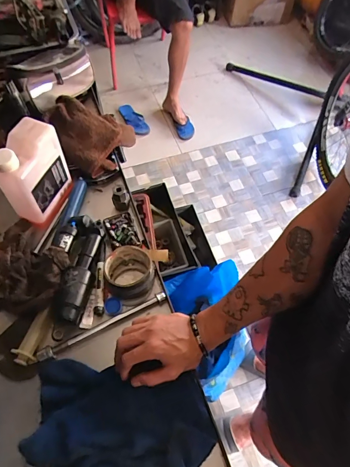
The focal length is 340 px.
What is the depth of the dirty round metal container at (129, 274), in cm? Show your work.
Edge pixels: (131, 245), (131, 304)
Real size ≈ 10.6 cm
Size in the image = 304 - 245 = 59 px
Depth = focal length * real size / size in the image = 340 * 10.6 / 59 = 61.1 cm
